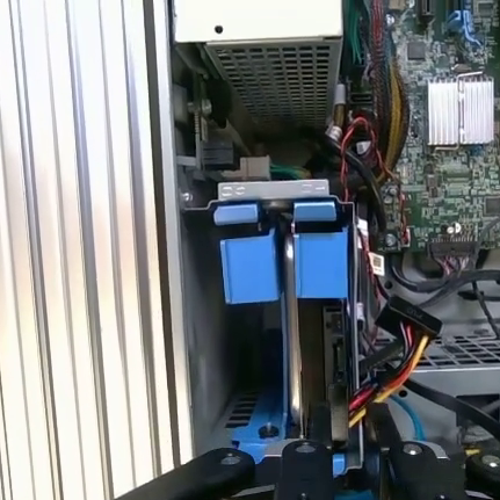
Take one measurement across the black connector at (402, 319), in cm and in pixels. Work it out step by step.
Real size ≈ 2.3 cm
Endpoints: (383, 309), (436, 336)
Size in the image = √((436 − 383)² + (336 − 309)²) = 59 px
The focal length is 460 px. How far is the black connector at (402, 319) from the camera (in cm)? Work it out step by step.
Depth = focal length × real size / size in the image = 460 × 2.3 / 59 = 17.9 cm
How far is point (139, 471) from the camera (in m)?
0.358
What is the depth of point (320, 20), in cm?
16.8
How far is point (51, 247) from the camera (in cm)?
34.1
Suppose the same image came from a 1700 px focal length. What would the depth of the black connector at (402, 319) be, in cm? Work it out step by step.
Depth = focal length × real size / size in the image = 1700 × 2.3 / 59 = 66.3 cm
